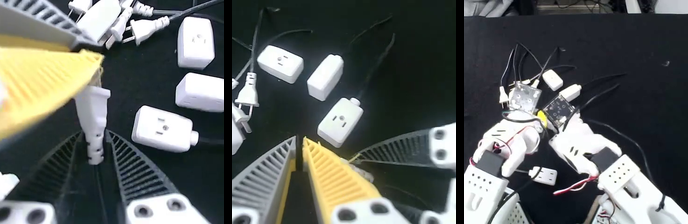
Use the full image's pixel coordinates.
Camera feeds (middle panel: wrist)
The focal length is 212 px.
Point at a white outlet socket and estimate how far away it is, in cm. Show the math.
Location: (340, 121)
Edges: (329, 111), (353, 128)
Span in pixels = sqrt((353 - 329)^2 + (128 - 111)^2) = 29 px
Actual span ≈ 3.0 cm
Depth = focal length * actual span / span in pixels = 212 * 3.0 / 29 = 21.9 cm
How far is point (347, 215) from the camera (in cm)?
7.1
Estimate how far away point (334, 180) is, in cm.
8.5
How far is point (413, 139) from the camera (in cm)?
12.1
